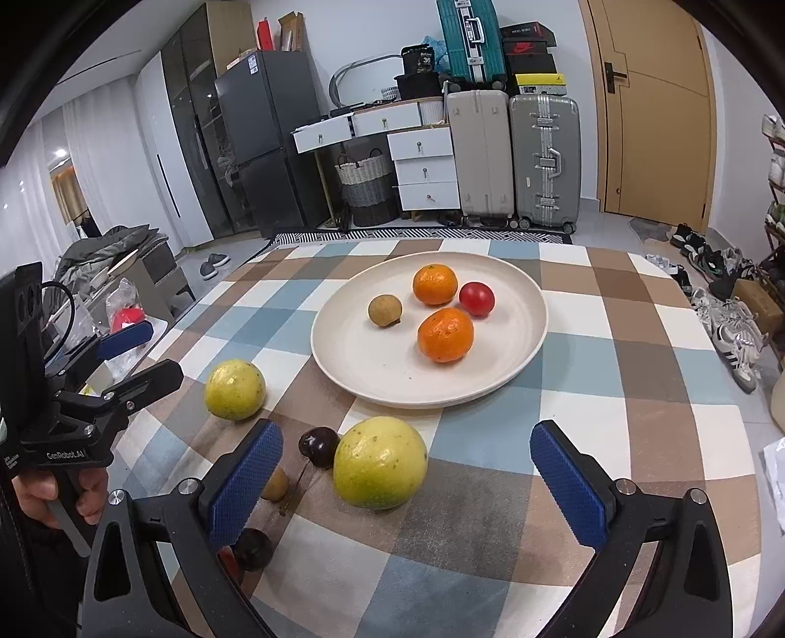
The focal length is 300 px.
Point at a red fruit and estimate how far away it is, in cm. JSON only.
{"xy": [476, 298], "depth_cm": 24.2}
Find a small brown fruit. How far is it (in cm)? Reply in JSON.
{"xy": [385, 310], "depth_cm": 26.1}
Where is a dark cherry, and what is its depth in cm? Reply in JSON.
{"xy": [318, 445], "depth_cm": 16.9}
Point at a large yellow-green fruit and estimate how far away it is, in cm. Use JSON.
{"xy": [380, 463], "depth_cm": 13.1}
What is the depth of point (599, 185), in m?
1.478
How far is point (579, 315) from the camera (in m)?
0.245
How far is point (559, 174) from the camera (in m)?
1.162
